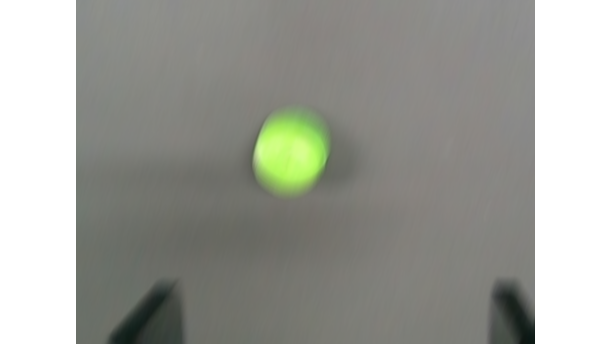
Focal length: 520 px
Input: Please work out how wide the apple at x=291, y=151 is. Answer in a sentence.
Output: The real-world width of the apple at x=291, y=151 is close to 7.7 cm.
